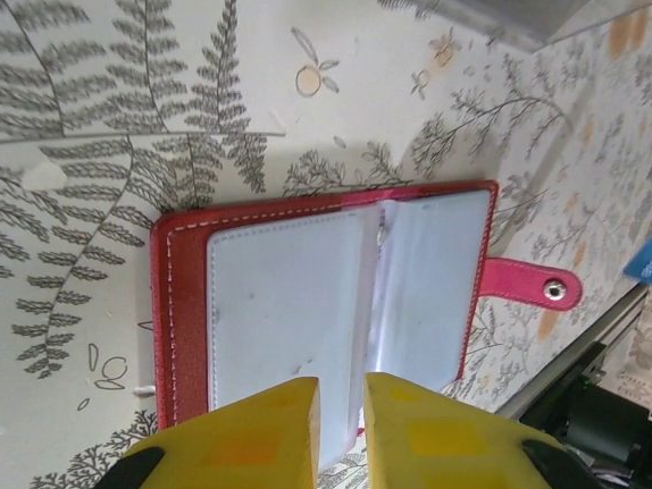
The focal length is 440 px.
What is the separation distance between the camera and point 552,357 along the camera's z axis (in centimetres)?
37.0

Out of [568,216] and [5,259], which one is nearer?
[5,259]

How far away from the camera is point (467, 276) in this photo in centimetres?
19.8

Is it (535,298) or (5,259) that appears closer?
(5,259)

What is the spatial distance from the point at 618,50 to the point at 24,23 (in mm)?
325

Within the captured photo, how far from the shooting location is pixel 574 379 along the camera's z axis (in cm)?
41.1

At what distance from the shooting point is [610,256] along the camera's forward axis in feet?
1.370

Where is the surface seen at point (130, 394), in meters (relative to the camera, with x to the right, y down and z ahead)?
(-0.048, 0.037, 0.110)

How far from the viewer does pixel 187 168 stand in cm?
10.4

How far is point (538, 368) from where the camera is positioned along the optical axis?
1.155 ft

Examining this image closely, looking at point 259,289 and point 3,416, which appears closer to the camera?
point 3,416

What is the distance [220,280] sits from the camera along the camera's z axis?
11.0cm

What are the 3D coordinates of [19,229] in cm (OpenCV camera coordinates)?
(-5.8, -0.3, 8.4)

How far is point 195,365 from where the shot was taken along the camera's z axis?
113 mm

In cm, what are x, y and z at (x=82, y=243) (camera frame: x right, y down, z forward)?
(-5.1, 0.0, 9.3)

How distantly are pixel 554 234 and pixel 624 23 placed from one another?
0.459ft

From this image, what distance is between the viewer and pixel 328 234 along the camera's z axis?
0.426 feet

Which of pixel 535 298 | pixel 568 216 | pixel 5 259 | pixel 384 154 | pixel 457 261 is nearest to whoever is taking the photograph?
pixel 5 259

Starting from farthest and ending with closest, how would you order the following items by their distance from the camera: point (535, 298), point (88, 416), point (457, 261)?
point (535, 298), point (457, 261), point (88, 416)

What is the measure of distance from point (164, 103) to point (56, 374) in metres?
0.063

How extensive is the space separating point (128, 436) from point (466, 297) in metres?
0.148

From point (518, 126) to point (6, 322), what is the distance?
0.695 feet

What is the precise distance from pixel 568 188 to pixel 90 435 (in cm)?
28.9
